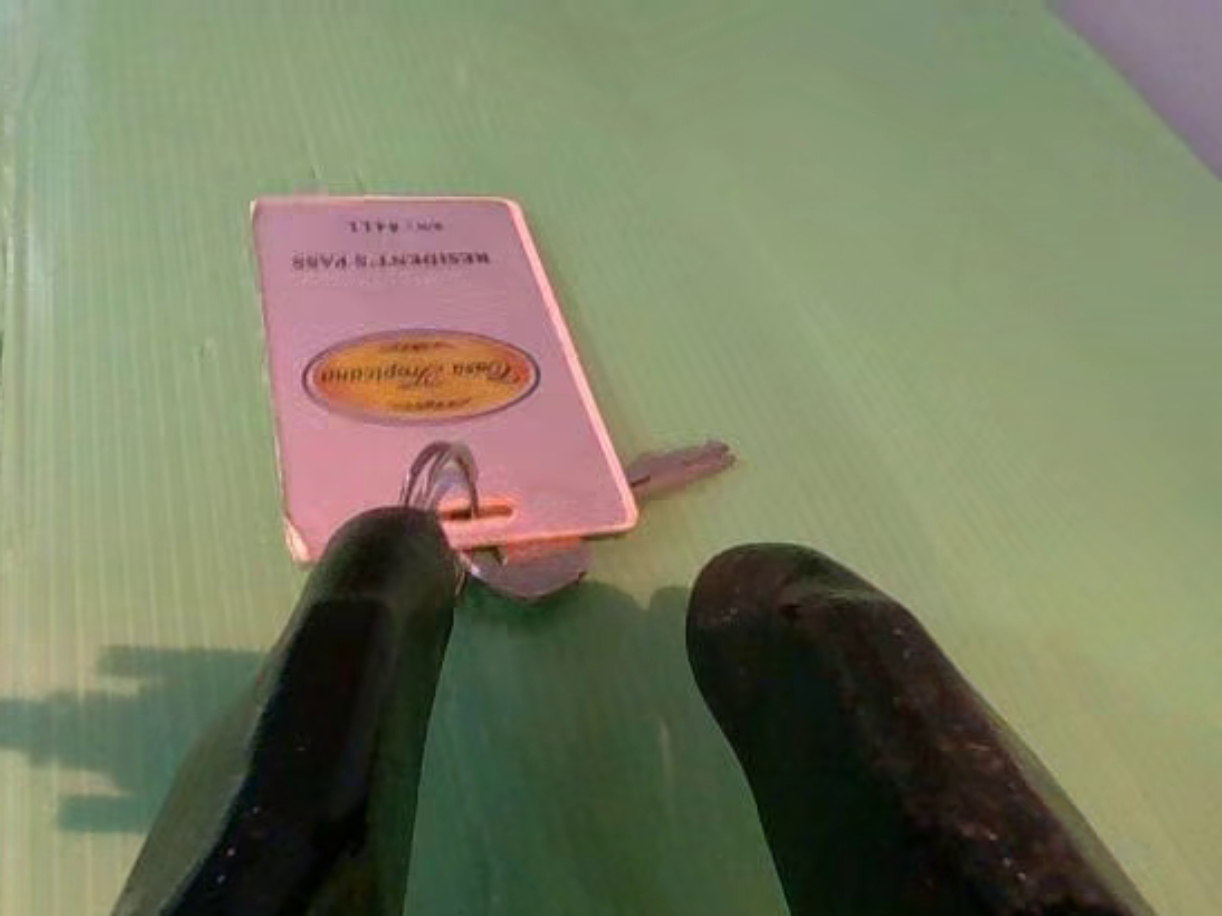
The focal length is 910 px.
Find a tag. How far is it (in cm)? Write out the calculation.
Position in the image: (414, 325)
Endpoints: (272, 384), (574, 353)
Apparent span = √((574 - 272)² + (384 - 353)²) = 304 px
Physical span ≈ 5.1 cm
Distance from the camera = focal length · physical span / apparent span = 910 · 5.1 / 304 = 15.3 cm
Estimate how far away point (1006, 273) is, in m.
0.197
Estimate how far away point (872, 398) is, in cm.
16.6
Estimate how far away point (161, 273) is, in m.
0.152
